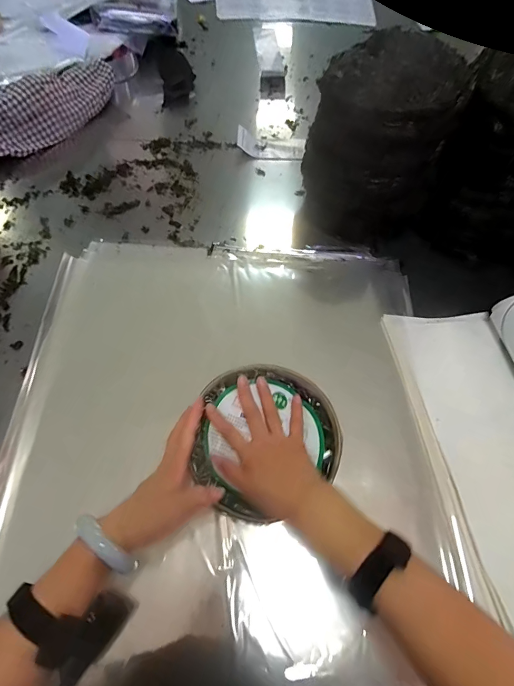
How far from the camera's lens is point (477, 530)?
511 mm

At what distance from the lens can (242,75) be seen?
0.966m

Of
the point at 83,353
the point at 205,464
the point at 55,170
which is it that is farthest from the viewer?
the point at 55,170

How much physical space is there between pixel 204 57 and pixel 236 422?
105.3cm

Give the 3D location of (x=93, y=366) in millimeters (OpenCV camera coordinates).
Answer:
(-229, 34, 512)

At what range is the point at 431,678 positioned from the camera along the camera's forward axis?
0.273m

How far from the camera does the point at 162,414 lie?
0.516 m

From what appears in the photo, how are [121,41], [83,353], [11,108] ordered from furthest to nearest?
[121,41] > [11,108] > [83,353]

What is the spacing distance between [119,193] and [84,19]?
587 millimetres

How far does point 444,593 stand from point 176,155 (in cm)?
86.4

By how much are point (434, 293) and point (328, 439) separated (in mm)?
343

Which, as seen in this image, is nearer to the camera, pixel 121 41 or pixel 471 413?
pixel 471 413

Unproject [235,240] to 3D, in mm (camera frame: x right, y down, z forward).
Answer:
(-40, -193, 690)

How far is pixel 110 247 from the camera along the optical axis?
64.9cm

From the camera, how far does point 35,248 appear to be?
0.659 meters

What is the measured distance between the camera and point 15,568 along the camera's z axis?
0.401m

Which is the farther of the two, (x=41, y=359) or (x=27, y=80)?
(x=27, y=80)

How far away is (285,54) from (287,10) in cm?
29.8

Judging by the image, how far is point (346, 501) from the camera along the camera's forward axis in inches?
14.46

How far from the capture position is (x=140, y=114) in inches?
39.73

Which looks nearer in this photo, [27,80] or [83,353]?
[83,353]

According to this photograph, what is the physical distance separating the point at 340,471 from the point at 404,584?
184 mm

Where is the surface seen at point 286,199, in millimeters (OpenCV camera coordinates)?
(61, -298, 761)
